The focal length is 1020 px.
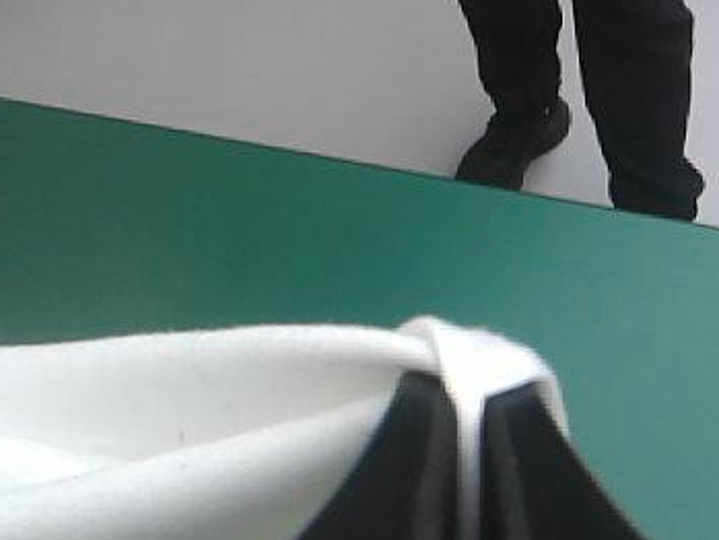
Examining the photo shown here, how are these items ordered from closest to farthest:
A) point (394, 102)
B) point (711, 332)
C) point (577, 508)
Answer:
point (577, 508)
point (711, 332)
point (394, 102)

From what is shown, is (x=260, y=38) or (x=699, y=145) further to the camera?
(x=260, y=38)

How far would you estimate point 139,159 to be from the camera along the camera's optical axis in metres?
0.756

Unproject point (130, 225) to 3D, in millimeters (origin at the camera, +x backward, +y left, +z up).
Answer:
(-718, 156, 31)

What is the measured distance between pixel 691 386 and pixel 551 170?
1.111 m

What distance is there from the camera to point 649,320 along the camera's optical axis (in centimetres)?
61.6

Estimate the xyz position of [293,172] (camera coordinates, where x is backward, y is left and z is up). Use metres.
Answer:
(-0.730, 0.047, 0.070)

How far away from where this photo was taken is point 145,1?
2.170m

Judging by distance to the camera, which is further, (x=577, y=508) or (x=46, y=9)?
(x=46, y=9)

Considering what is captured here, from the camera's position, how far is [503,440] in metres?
0.100

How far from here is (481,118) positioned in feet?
5.985

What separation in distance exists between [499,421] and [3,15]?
229.3cm

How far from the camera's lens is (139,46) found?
2.075 m

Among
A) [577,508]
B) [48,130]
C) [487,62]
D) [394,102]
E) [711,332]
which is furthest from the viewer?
[394,102]

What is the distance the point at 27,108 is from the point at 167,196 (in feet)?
0.511

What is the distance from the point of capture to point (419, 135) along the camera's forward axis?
71.46 inches

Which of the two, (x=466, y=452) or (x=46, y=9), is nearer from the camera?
(x=466, y=452)

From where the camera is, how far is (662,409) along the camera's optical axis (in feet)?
1.903

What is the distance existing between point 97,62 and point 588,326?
164.6 centimetres

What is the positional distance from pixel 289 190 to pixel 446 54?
128.3 cm

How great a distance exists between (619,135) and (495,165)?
1.199ft

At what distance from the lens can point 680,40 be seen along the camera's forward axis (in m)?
1.175

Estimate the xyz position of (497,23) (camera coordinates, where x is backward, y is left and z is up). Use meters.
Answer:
(-1.396, -0.193, 0.345)
